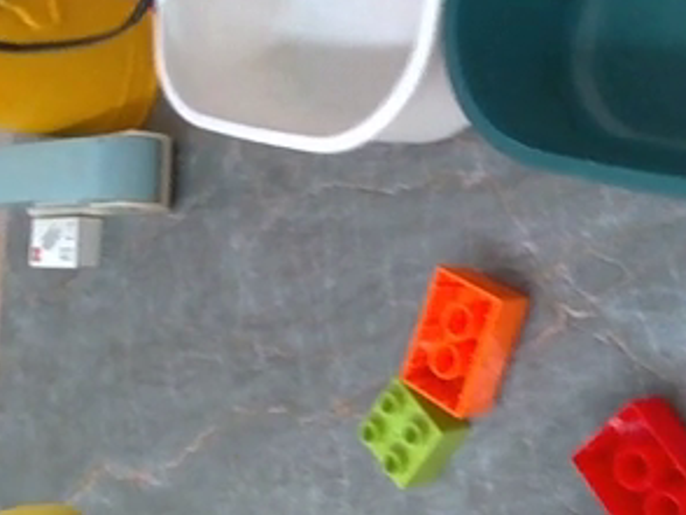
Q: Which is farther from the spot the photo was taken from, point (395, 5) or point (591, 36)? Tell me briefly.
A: Seen from the camera, of point (395, 5) and point (591, 36) the further one is point (395, 5).
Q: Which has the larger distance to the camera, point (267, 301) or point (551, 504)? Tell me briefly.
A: Seen from the camera, of point (267, 301) and point (551, 504) the further one is point (267, 301).
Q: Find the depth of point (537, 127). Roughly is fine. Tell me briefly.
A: The camera sees point (537, 127) at a depth of 29 cm.
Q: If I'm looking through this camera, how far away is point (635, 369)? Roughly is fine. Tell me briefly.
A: The camera sees point (635, 369) at a depth of 31 cm.
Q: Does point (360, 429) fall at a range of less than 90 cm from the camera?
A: Yes.
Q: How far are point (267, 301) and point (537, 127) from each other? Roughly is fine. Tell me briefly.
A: Point (267, 301) and point (537, 127) are 20 cm apart.
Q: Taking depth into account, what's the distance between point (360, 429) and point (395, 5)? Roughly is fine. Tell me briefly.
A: Measured point to point, point (360, 429) and point (395, 5) are 18 cm apart.
